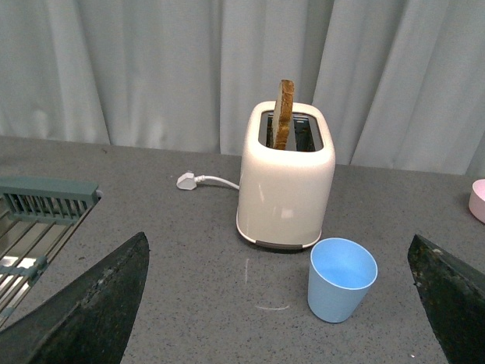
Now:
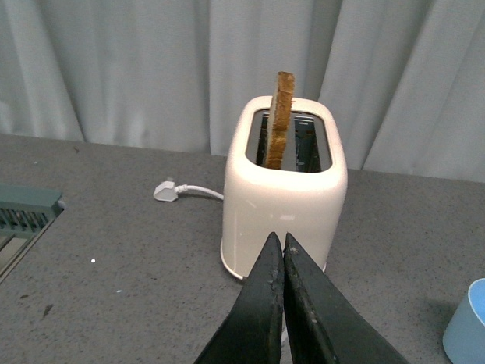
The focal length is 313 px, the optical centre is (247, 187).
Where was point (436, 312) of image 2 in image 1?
[408, 266]
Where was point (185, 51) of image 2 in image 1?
[201, 67]
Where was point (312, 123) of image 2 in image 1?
[307, 121]
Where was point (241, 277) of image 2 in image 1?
[254, 241]
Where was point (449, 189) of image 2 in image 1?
[423, 179]
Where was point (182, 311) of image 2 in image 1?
[208, 267]
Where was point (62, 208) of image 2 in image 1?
[99, 197]
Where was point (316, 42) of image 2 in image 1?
[309, 58]
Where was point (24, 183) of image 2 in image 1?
[64, 177]
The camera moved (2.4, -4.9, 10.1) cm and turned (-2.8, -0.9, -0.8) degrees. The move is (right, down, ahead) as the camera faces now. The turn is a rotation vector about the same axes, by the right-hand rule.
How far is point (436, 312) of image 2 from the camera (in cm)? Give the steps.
In image 1: (408, 266)
Lens distortion: small
Corrected for the turn = (408, 266) rotated by (2.8, 0.9, 0.8) degrees = (411, 253)
Disparity in y = 253 - 312 = -59 px
Pixels from centre = 253 - 187 = 66 px
Depth = (focal length × move down - pixels from centre × move ahead) / disparity = (313 × (-4.9) - 66 × 10.1) / (-59) = (-1533.7 - 666.6) / (-59) = -2200.3 / (-59) = 37.3 cm
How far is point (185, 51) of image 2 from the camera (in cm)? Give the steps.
In image 1: (201, 67)
Lens distortion: small
Corrected for the turn = (201, 67) rotated by (2.8, 0.9, 0.8) degrees = (207, 49)
Disparity in x = 207 - 185 = 22 px
Pixels from centre = 207 - 247 = -40 px
Depth = (focal length × move right - pixels from centre × move ahead) / disparity = (313 × 2.4 - (-40) × 10.1) / 22 = (751.2 - (-404)) / 22 = 1155.2 / 22 = 52.5 cm
